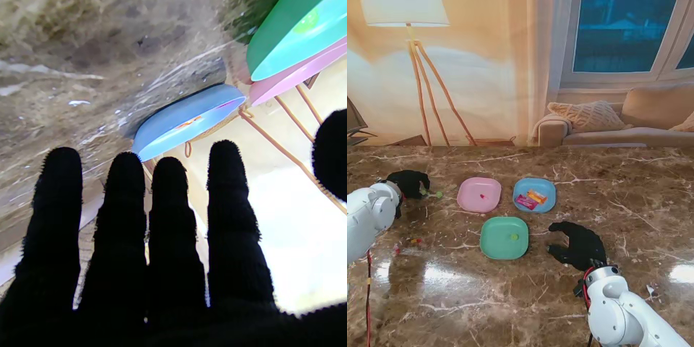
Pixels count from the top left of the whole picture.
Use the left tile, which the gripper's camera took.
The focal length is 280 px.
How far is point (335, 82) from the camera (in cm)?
71.5
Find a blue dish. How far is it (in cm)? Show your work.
Pixel: (186, 119)
Opposite edges: (131, 146), (241, 91)
Span in pixels = sqrt((241 - 131)^2 + (146 - 91)^2) = 123 px
Actual span: about 12.0 cm
Distance from the camera = focal length * actual span / span in pixels = 280 * 12.0 / 123 = 27.3 cm
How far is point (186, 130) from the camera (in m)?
0.336
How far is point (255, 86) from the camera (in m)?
0.342
